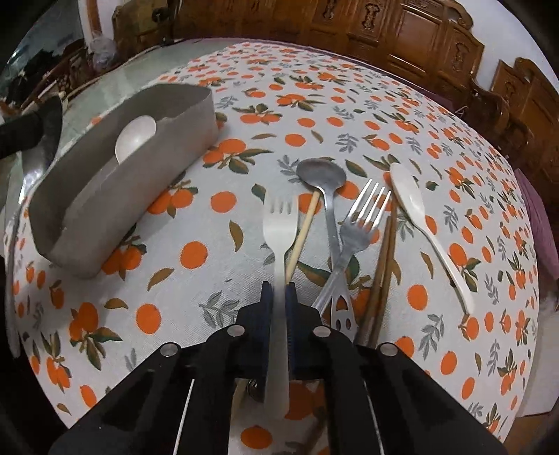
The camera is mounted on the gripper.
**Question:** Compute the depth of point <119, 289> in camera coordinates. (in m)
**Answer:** 0.128 m

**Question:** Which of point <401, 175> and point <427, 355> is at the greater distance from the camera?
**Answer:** point <401, 175>

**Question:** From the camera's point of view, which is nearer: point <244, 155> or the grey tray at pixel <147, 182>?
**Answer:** the grey tray at pixel <147, 182>

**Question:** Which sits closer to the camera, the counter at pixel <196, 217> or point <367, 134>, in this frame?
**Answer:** the counter at pixel <196, 217>

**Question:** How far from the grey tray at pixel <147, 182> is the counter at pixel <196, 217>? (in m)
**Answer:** 0.052 m

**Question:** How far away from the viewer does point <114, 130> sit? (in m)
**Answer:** 0.176 m

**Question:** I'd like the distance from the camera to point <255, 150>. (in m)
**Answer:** 0.198 m

